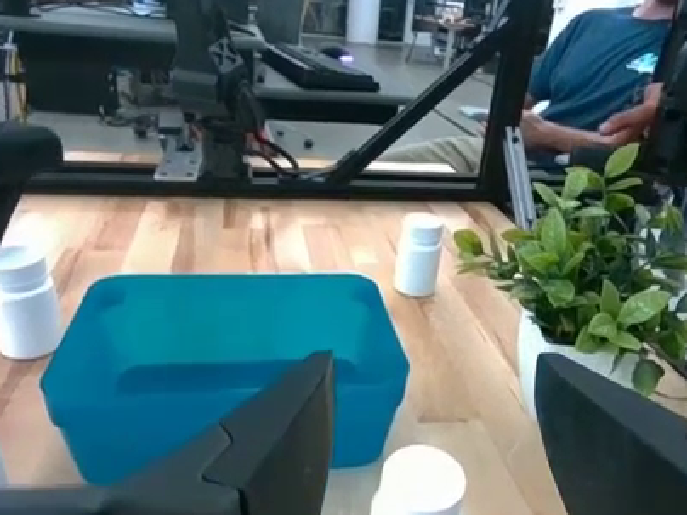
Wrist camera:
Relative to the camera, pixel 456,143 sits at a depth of 87 centimeters.
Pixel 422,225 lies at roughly 49 centimeters from the camera.
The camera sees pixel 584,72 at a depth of 114 centimeters.
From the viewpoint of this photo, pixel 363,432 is 31 centimeters away.
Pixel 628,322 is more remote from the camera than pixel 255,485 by 22 centimeters.
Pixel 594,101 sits 112 centimeters from the camera.
